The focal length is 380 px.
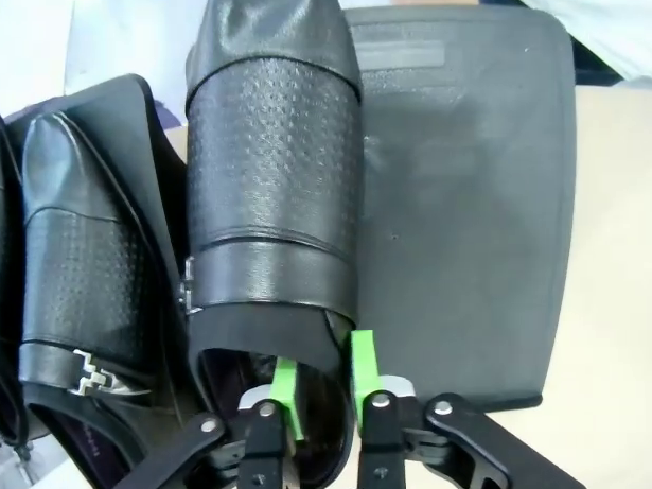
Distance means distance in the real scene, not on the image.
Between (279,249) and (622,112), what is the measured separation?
1.069 ft

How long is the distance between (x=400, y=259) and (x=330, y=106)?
9.9 centimetres

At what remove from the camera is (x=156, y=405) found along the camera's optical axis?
0.201m

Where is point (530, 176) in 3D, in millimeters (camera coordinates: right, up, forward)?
(109, 36, 184)

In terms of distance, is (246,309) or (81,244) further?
(81,244)

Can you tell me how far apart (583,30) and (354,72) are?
0.287 metres

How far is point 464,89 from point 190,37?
1.323m

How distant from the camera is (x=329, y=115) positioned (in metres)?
0.142

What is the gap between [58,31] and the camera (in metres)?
1.300

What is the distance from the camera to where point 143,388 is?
19.4cm

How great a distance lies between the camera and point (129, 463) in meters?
0.175

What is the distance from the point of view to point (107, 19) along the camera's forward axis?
4.106ft

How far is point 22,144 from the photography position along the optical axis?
21.0 cm

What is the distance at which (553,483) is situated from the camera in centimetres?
7.2

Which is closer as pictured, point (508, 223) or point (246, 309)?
point (246, 309)

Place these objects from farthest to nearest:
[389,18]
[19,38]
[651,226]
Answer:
1. [19,38]
2. [651,226]
3. [389,18]

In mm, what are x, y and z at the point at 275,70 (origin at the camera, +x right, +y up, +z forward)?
(-19, 66, 135)

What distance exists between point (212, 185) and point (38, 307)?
136 mm

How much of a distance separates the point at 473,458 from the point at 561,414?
292 millimetres

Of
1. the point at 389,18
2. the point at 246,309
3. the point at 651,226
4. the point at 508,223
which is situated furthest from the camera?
the point at 651,226

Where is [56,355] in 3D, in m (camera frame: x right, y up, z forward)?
(-0.143, -0.059, 0.164)

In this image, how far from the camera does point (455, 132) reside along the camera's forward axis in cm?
18.2
